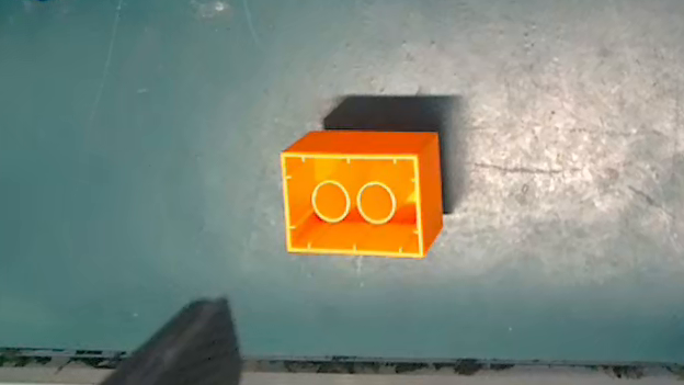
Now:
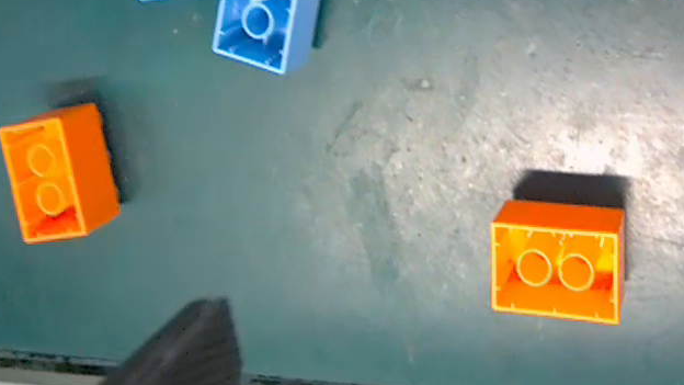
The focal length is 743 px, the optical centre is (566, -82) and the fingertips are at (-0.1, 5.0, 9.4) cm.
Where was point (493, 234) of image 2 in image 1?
[285, 166]
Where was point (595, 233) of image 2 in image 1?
[394, 156]
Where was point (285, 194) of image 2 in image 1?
[76, 143]
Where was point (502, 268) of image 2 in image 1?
[296, 203]
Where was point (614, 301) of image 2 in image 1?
[419, 232]
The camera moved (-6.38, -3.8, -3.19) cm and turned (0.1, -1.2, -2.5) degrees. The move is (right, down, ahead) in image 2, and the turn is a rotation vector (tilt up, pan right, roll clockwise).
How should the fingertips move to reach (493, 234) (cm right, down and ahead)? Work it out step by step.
In image 1: (285, 166)
Lens distortion: small
With the camera's turn undone = (285, 166) rotated by (-0.1, 1.2, 2.5) degrees = (292, 153)
Shift in x = 292 − 493 = -201 px
Pixels from centre = 292 − 566 = -274 px
Depth = (focal length × move right − pixels from centre × move ahead) ÷ shift = (743 × (-6.38) − (-274) × (-3.19)) ÷ (-201) = (-4740.34 − 874.06) ÷ (-201) = -5614.4 ÷ (-201) = 27.9 cm
Right of the camera ≈ -2.7 cm
Down from the camera ≈ 11.2 cm
Offset = (right, down, depth) − fingertips = (-2.7, 11.2, 27.9) − (-0.1, 5.0, 9.4) = (-2.6, 6.2, 18.5) cm
Between the fingers? no
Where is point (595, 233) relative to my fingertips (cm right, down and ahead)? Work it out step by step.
In image 1: (394, 156)
Lens distortion: small
With the camera's turn undone = (394, 156) rotated by (-0.1, 1.2, 2.5) degrees = (400, 149)
Shift in x = 400 − 595 = -195 px
Pixels from centre = 400 − 566 = -166 px
Depth = (focal length × move right − pixels from centre × move ahead) ÷ shift = (743 × (-6.38) − (-166) × (-3.19)) ÷ (-195) = (-4740.34 − 529.54) ÷ (-195) = -5269.88 ÷ (-195) = 27.0 cm
Right of the camera ≈ 1.1 cm
Down from the camera ≈ 10.7 cm
Offset = (right, down, depth) − fingertips = (1.1, 10.7, 27.0) − (-0.1, 5.0, 9.4) = (1.2, 5.7, 17.6) cm
Between the fingers? no
